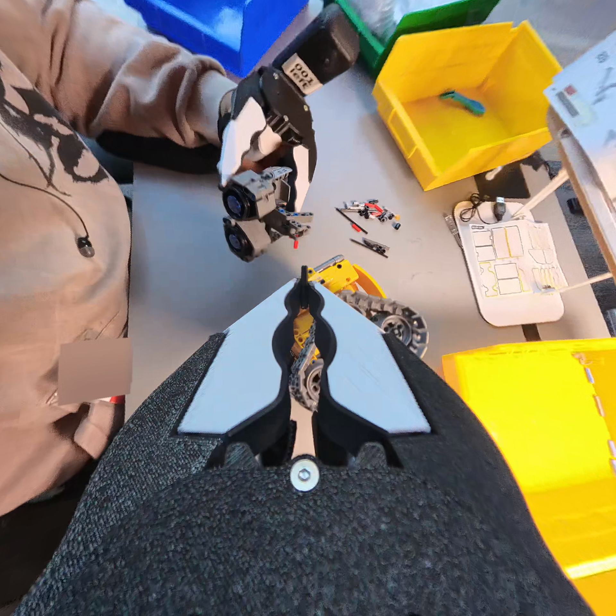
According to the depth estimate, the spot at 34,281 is 21.6 cm from the camera.
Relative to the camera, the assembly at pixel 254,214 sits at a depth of 23.6 cm.
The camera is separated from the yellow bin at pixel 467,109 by 52.5 cm.
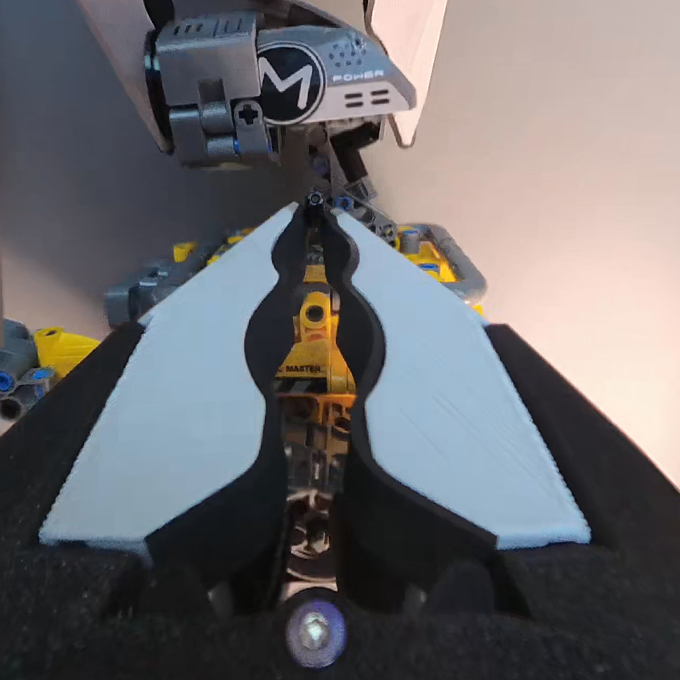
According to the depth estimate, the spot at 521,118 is 23.9 cm from the camera.
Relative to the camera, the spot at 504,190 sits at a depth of 25.3 cm.
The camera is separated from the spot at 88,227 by 25.9 cm.
